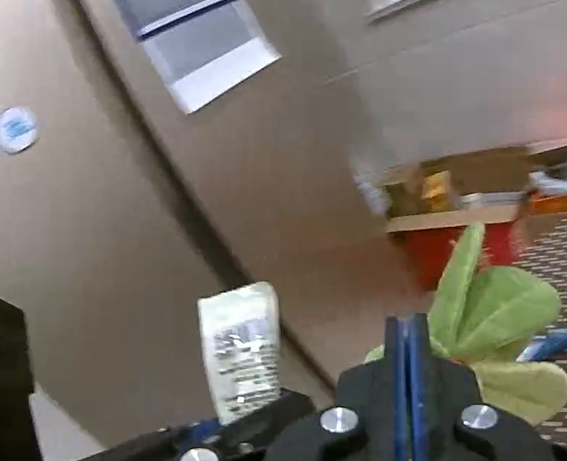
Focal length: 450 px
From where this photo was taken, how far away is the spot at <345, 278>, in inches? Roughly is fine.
It's roughly 44 in from the lens.
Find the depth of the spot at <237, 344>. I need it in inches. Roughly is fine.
It's about 8 in away.
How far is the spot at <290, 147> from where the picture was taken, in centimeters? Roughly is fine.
It's 104 cm away.
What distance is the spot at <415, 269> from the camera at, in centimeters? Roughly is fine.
Maybe 145 cm.
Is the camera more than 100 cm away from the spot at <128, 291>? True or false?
False
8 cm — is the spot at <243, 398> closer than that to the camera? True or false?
False
